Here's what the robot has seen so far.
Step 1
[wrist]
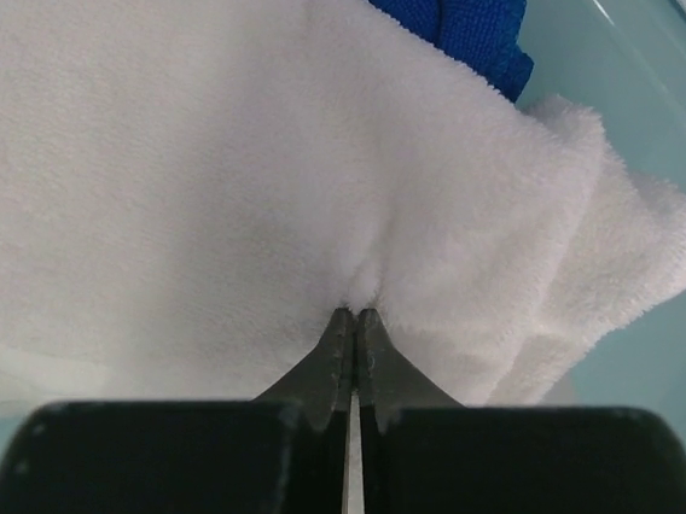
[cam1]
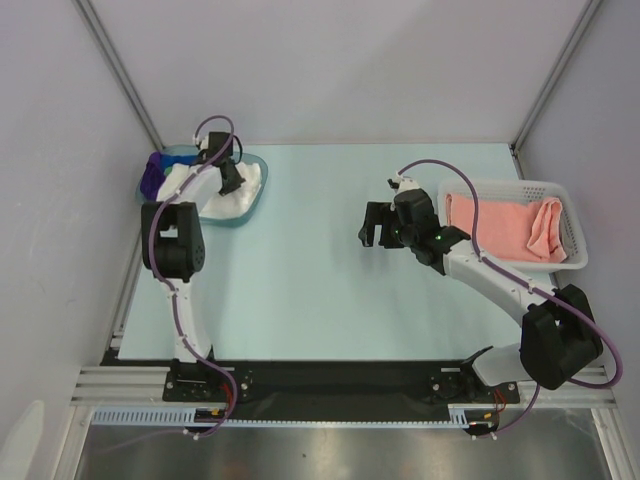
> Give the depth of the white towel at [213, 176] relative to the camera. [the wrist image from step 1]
It's about 13.6 centimetres away.
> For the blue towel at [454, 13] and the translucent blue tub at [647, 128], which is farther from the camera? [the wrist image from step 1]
Farther: the translucent blue tub
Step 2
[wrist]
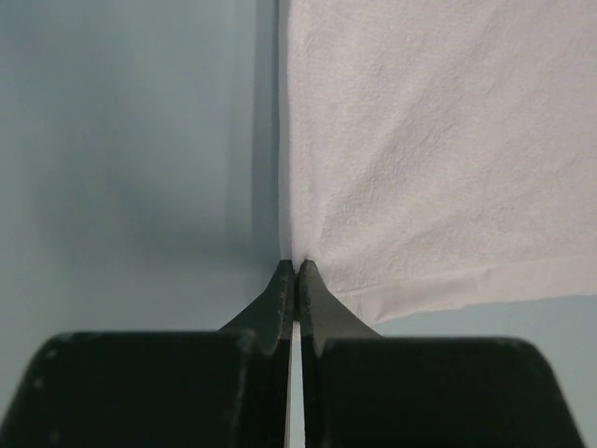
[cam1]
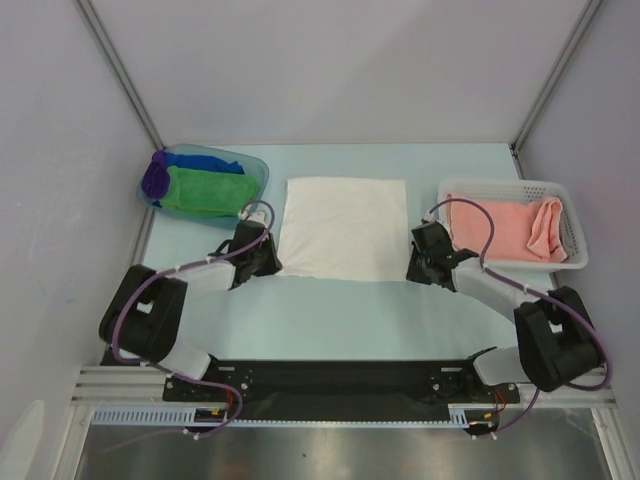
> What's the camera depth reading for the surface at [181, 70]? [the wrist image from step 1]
12.8 centimetres, roughly.
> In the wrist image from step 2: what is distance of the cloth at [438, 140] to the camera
Around 15.5 centimetres.
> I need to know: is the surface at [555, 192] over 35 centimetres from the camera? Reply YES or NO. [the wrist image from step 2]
NO.
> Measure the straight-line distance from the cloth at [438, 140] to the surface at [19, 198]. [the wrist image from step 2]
Approximately 15.7 centimetres.
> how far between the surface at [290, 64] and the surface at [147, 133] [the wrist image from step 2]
Best guess: 5.7 centimetres.
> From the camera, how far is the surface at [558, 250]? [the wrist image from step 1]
Around 12.2 centimetres.
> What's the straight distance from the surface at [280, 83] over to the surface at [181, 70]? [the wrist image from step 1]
I get 2.6 centimetres.
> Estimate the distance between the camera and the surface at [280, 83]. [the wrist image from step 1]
Looks like 13.0 centimetres.
